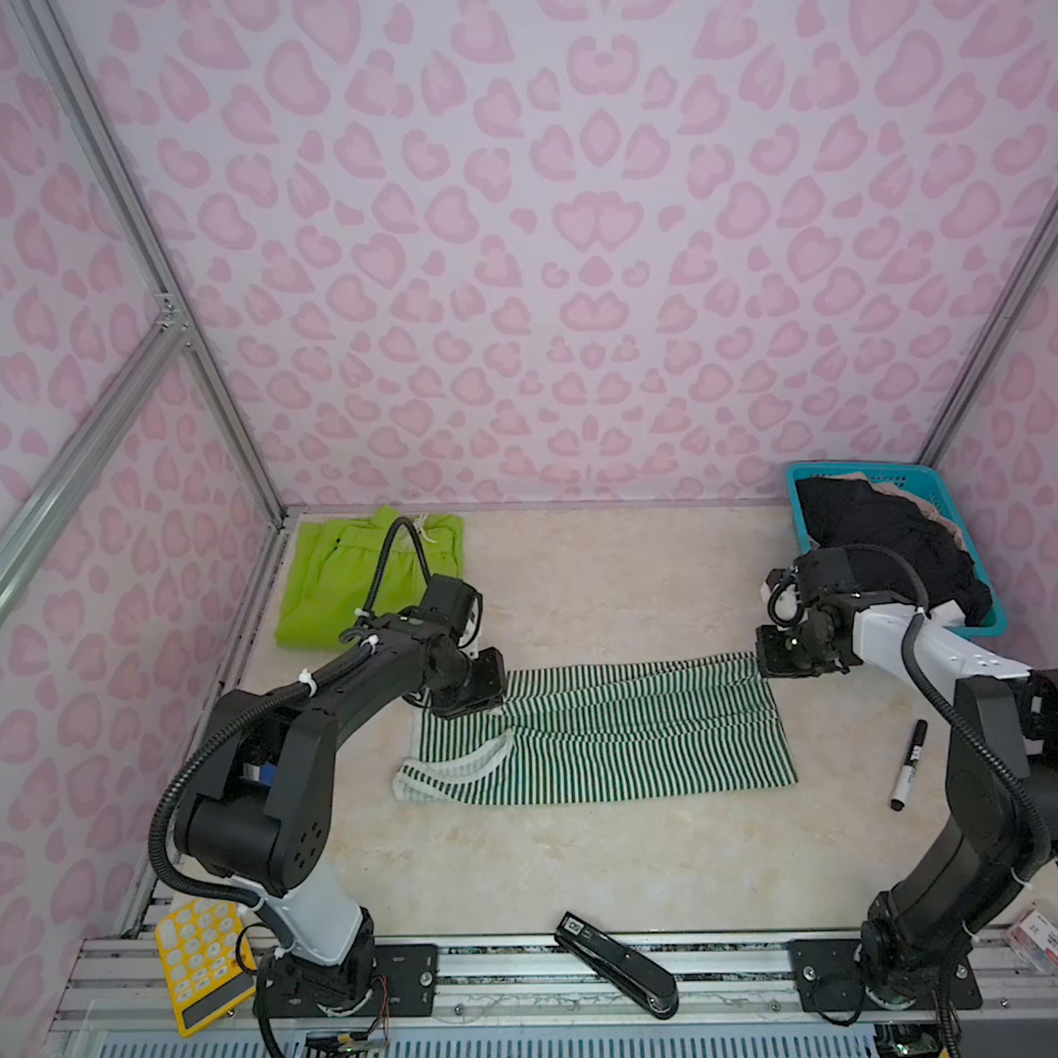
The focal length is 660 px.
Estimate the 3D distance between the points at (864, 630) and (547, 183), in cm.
67.3
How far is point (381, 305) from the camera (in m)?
0.97
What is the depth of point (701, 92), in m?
0.79
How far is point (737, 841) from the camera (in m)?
0.85
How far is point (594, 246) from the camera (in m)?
0.92
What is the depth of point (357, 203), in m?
0.87
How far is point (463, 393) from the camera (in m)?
1.09
